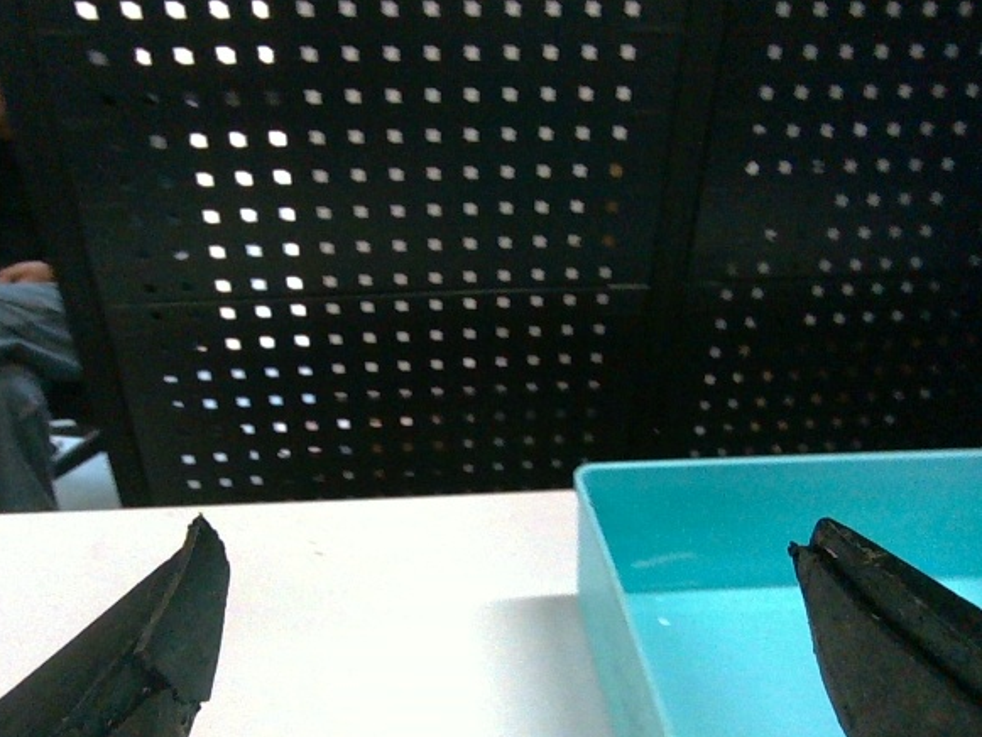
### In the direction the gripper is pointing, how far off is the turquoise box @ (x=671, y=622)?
21.9 centimetres

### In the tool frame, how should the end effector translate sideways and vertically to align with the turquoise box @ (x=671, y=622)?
Right 12.6 centimetres, down 26.4 centimetres

